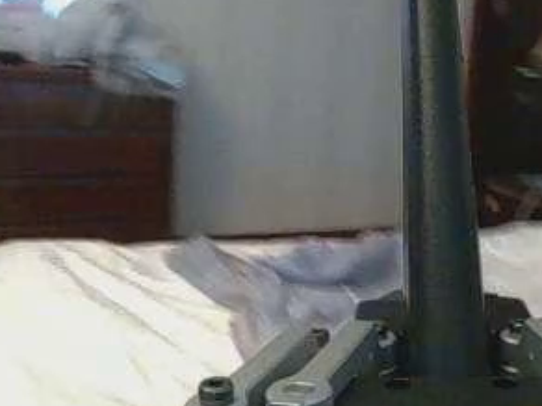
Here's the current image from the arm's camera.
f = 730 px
What's the camera's distance to the spot at (513, 188)? No need to be exact. Don't use digits.
Eight feet
What's the camera's distance to the spot at (91, 134)? No need to be exact. Don't use digits.
Nine feet
What's the camera's distance to the spot at (125, 258)? No need to be exact. Don't use digits.
Five feet
What's the camera's distance to the spot at (158, 247)? No need to be exact. Don't use digits.
Five feet
What's the camera's distance to the spot at (51, 73)? No need to be exact. Don't use digits.
Nine feet
What's the camera's distance to the spot at (509, 147)? No need to be exact. Don't use digits.
Twelve feet
Work out how far the spot at (284, 54) is from the camera's viewpoint. No need to be exact. Don't use digits.
Twelve feet
Checking: how far is the spot at (284, 54) from the spot at (91, 134)? No need to be exact. Don't use digits.
Four feet
